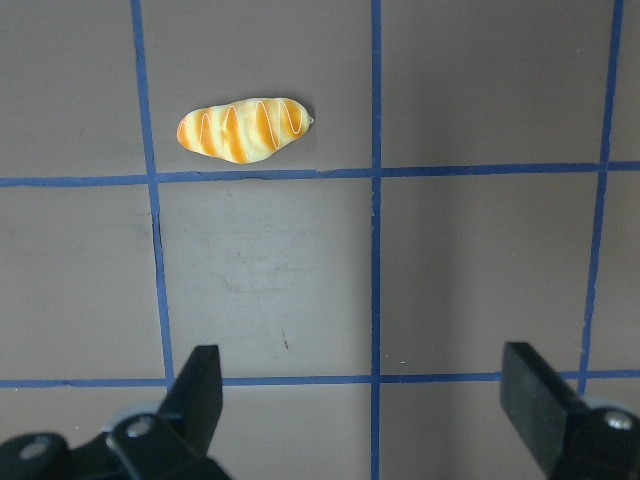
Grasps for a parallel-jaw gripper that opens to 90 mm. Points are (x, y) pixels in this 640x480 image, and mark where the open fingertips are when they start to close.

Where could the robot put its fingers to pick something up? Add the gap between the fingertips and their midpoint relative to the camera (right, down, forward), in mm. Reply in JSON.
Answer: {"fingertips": [[237, 91], [255, 172]], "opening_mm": 82, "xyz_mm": [-83, -107, 474]}

